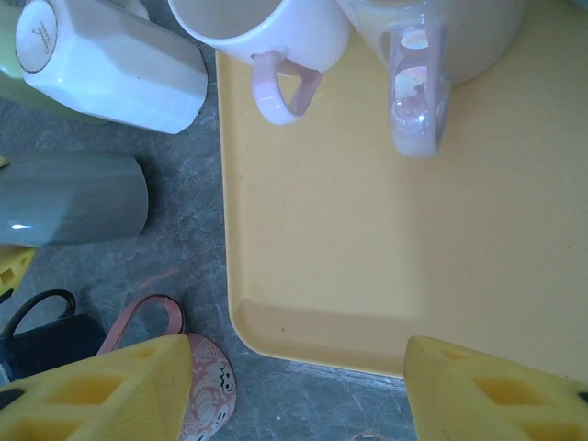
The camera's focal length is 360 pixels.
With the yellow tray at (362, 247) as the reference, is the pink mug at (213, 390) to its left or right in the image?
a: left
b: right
a

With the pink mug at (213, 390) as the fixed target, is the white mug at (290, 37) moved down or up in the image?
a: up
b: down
b

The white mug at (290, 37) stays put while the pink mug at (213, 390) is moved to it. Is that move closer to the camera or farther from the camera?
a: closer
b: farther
a

